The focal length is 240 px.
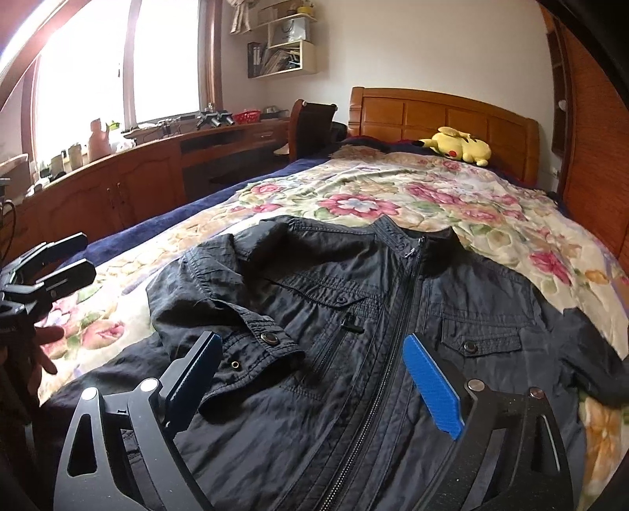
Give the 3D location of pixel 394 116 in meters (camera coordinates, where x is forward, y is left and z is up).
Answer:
(1.385, -0.549, 1.058)

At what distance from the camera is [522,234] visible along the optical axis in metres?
0.477

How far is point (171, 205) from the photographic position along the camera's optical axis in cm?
104.4

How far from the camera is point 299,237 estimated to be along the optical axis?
15.08 inches

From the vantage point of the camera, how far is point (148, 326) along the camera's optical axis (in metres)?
0.263

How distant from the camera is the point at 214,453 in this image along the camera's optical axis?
0.135 metres

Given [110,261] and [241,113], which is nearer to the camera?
[110,261]

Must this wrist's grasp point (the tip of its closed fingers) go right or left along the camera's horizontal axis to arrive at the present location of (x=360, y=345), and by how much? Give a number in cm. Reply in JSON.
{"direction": "right", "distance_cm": 4.6}

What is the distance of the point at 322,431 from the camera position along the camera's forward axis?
0.159 meters

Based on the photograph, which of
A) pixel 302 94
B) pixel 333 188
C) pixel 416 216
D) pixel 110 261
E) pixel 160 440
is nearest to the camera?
pixel 160 440

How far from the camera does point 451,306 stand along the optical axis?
11.00 inches

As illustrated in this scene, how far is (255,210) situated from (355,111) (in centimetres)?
143.8

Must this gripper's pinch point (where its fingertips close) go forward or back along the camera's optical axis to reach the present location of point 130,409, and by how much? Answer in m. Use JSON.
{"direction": "back", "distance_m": 0.079}

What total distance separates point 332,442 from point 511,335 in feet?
0.797

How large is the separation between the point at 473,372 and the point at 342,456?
0.521 ft

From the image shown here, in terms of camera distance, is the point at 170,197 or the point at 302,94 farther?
the point at 302,94

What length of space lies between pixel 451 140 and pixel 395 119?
17.88 inches

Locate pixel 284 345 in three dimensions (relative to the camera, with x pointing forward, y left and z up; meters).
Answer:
(0.211, 0.027, -0.070)

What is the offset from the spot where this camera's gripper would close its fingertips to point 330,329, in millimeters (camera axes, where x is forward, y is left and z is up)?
(132, -15, -31)

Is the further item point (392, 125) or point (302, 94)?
point (302, 94)

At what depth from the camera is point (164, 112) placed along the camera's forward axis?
1177 millimetres

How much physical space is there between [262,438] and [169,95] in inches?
76.34

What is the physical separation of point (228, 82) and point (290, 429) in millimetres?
2128

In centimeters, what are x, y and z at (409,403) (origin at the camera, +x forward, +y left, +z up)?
(17.8, -8.3, -11.9)

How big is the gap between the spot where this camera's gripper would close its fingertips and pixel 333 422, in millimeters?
96

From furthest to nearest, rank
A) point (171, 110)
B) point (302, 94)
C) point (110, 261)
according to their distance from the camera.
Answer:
1. point (302, 94)
2. point (171, 110)
3. point (110, 261)

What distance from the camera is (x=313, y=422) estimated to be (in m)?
0.166
